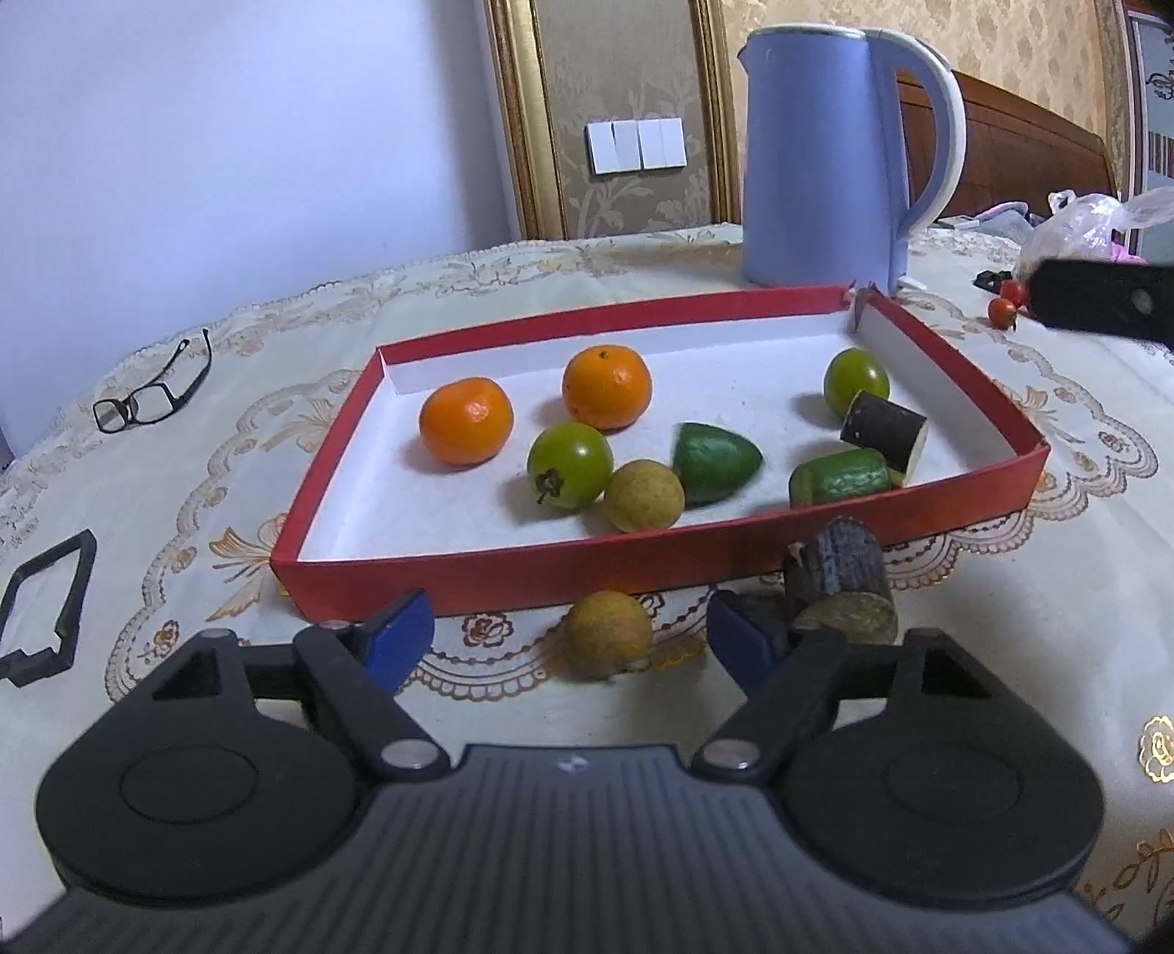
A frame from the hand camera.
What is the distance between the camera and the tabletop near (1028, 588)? Around 15.1 centimeters.
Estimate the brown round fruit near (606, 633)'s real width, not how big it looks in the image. About 2.8 centimeters, judging by the image.
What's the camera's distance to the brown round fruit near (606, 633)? Looks like 15.0 centimeters.
